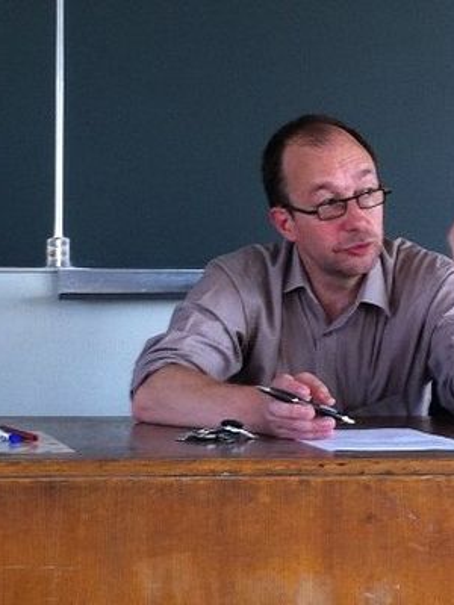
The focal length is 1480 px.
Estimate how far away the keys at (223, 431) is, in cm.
210.7
